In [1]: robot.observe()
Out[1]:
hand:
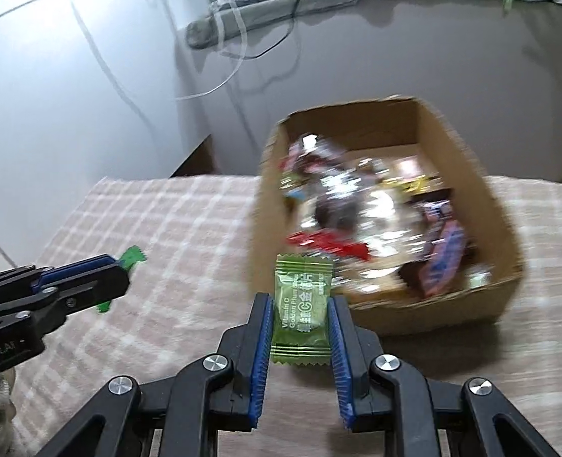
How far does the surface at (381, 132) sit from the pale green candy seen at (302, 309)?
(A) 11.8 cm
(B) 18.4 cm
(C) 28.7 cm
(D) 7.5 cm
C
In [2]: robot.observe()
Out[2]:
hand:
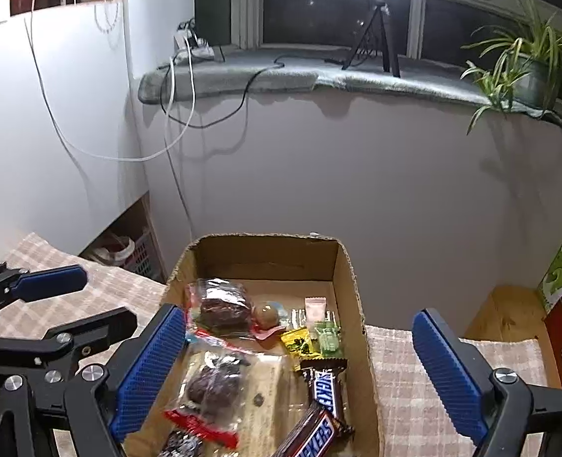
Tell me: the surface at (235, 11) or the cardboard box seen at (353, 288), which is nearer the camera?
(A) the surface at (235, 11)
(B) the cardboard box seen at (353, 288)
B
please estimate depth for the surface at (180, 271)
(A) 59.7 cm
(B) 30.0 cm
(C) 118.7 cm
B
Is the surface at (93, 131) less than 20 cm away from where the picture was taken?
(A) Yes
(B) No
B
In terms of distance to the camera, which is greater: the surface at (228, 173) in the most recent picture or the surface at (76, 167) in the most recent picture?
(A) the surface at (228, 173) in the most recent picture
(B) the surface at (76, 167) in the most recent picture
A
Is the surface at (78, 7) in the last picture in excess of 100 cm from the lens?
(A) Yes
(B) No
B
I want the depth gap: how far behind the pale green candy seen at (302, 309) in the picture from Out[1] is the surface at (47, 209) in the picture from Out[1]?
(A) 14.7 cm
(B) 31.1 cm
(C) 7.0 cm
B
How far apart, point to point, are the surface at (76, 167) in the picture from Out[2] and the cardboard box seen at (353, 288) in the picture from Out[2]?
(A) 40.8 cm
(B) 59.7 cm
B
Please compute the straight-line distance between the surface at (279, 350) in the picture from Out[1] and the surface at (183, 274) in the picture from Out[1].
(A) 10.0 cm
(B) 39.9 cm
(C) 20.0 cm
C
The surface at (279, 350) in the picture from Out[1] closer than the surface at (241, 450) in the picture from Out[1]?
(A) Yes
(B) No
A
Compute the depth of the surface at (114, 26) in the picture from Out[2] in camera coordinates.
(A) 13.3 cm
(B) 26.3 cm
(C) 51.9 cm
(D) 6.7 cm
C
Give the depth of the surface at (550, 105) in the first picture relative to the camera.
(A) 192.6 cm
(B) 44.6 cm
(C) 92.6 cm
B
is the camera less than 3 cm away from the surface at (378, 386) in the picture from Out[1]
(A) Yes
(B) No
B
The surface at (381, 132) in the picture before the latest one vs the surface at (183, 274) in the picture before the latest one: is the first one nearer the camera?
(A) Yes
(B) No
B
